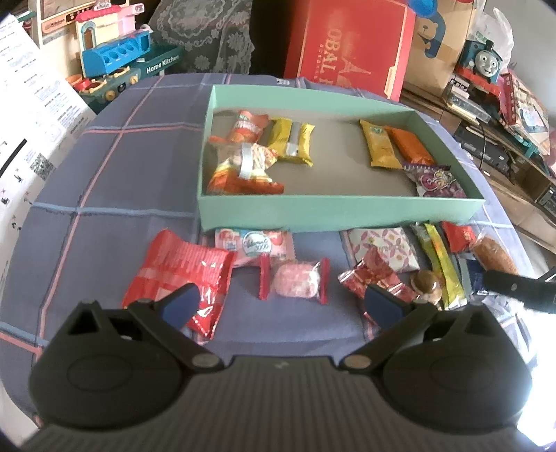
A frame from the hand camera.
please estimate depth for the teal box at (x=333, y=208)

24.8 cm

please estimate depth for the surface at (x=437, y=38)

53.8 cm

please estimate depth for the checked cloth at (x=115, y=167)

29.1 cm

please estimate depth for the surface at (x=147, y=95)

41.9 cm

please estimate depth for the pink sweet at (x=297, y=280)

22.4 cm

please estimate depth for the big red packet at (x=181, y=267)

20.2 cm

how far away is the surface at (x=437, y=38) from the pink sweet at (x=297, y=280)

85.1 cm

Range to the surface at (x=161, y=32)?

78.2 cm

